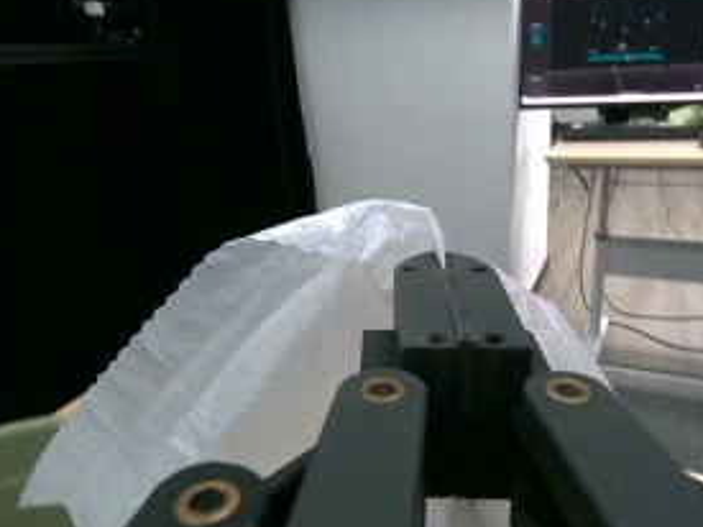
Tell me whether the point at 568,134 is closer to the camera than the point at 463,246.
yes
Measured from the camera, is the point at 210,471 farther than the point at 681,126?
no
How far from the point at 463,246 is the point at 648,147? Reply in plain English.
Measured in 3D, the distance from the point at 648,147 to the point at 463,246 is 0.66 metres.
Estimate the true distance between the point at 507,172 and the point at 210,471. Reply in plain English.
Taking depth into account, the point at 507,172 and the point at 210,471 are 1.76 metres apart.
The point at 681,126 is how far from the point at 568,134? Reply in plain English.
The distance from the point at 568,134 to the point at 681,126 is 0.30 metres.
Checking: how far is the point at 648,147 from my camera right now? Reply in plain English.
In camera coordinates, the point at 648,147 has a depth of 1.39 metres.
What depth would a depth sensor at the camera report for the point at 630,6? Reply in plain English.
By my estimate, the point at 630,6 is 1.52 metres from the camera.
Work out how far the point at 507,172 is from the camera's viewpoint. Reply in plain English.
The depth of the point at 507,172 is 1.72 metres.
